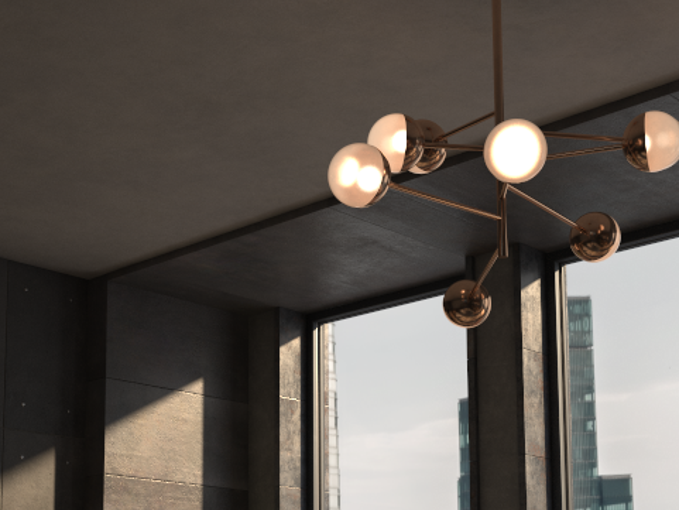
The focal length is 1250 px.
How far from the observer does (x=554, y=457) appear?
6.94m

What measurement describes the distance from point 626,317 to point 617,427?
61cm

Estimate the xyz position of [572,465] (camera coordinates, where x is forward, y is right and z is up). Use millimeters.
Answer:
(6895, 1302, -1163)

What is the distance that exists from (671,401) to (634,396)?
0.73ft

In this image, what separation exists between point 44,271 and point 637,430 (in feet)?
11.9

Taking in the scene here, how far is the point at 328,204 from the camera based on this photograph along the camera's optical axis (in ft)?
21.6

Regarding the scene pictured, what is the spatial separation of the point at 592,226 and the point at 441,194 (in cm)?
169

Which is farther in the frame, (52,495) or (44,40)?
(52,495)

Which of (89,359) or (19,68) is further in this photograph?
(89,359)

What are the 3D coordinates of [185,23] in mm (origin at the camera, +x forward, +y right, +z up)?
(4820, -570, 840)

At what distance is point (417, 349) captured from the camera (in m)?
7.86

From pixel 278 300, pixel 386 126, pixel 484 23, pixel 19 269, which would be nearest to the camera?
pixel 386 126

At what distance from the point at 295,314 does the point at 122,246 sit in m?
1.58

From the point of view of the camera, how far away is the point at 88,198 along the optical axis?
6.54 meters

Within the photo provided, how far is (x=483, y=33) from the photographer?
194 inches

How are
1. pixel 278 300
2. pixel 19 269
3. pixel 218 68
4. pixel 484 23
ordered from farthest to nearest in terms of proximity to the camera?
1. pixel 278 300
2. pixel 19 269
3. pixel 218 68
4. pixel 484 23

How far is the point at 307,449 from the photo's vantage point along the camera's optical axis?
8.26 m

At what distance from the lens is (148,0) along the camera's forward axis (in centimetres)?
466

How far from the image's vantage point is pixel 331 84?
532cm

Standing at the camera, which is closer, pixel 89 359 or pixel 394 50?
pixel 394 50

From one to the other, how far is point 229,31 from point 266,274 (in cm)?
294

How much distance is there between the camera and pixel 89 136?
5.79m

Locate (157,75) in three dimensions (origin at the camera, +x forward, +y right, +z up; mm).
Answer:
(5225, -737, 710)
